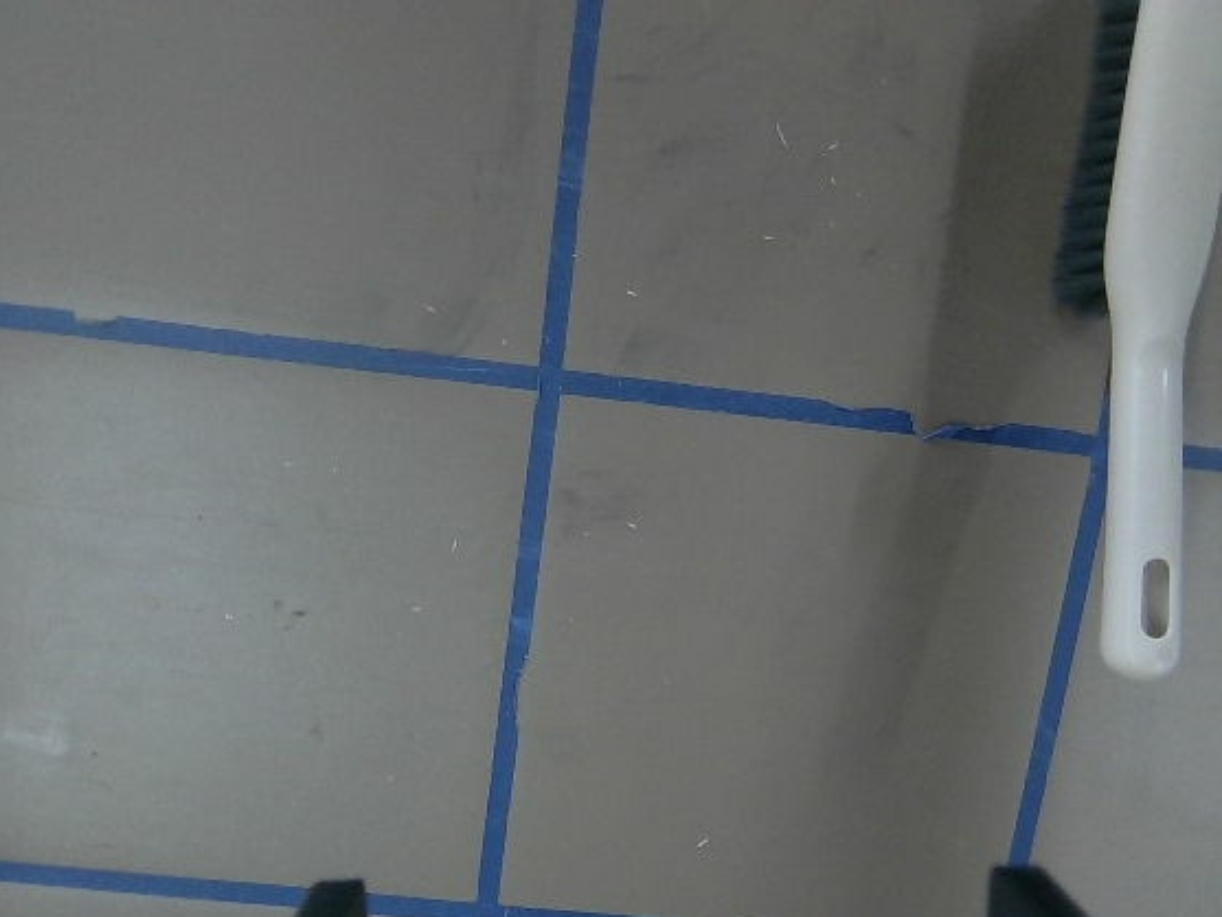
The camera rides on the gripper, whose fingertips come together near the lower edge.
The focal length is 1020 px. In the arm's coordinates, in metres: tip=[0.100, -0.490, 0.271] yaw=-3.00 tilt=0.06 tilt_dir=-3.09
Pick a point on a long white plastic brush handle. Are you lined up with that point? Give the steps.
Long white plastic brush handle: at (1192, 42)
Going straight down, the gripper lands at: (592, 596)
Offset right in the picture ≈ 0.207 m
Offset up in the picture ≈ 0.200 m
Picture right, in the arm's axes = (cos(yaw), sin(yaw)) = (cos(-3.00), sin(-3.00)) = (-0.990, -0.141)
Picture up, in the arm's axes = (-sin(yaw), cos(yaw)) = (0.141, -0.990)
Move = offset right × picture right + offset up × picture up = 0.207 × (-0.990, -0.141) + 0.200 × (0.141, -0.990) = (-0.177, -0.227) m
Goal = tip + move = (0.100, -0.490) + (-0.177, -0.227) = (-0.077, -0.717) m
Length of the move = √((-0.177)² + (-0.227)²) = 0.288 m
Lined up (within 0.02 m)? 0.288 ≥ 0.02, so no
